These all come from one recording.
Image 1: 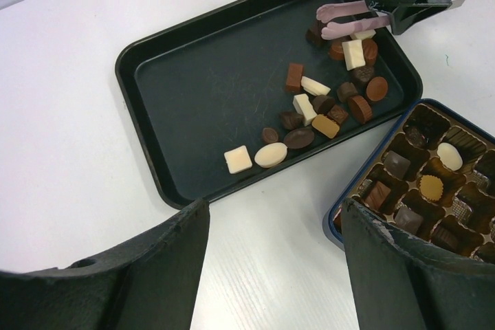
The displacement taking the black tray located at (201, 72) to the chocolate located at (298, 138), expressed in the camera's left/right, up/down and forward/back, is 12.8 cm to the right, 9.5 cm down and 4.8 cm back.
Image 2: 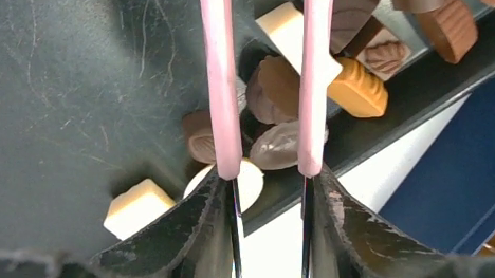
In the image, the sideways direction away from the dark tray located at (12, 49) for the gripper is right.
